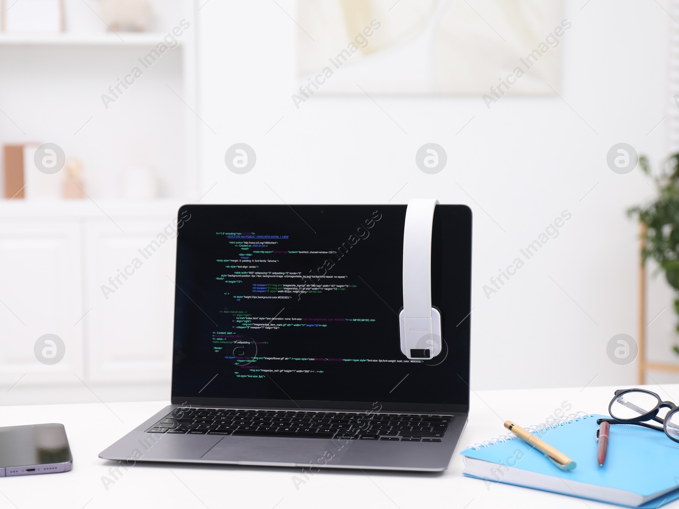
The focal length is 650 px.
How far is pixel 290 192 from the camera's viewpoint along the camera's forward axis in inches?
112

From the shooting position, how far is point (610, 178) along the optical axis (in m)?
2.92

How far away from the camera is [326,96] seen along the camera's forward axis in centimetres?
280

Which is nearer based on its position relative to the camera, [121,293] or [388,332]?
[388,332]

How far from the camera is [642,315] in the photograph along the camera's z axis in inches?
113

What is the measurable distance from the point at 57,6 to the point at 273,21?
987 mm

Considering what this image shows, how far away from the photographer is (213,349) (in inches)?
39.6

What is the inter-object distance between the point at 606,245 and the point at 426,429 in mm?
2355

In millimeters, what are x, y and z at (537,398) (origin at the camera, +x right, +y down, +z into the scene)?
(324, 236, 1064)

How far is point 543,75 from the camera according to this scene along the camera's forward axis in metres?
2.84

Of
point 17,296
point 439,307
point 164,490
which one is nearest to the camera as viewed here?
point 164,490

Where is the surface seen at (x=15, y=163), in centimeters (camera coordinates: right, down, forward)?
(-147, -41, 294)

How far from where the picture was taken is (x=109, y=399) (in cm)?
293

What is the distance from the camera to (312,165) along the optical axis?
2830mm

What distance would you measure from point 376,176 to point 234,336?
6.31 feet

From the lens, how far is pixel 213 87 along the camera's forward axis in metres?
2.80

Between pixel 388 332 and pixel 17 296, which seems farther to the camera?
pixel 17 296

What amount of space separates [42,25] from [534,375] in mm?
2703

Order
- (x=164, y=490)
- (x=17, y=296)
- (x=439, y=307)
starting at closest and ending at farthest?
(x=164, y=490)
(x=439, y=307)
(x=17, y=296)

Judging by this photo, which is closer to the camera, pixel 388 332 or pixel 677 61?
pixel 388 332

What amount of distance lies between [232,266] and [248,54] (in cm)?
198

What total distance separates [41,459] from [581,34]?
279cm

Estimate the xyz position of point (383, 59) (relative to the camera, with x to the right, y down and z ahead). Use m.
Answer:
(0.19, -0.84, 2.80)
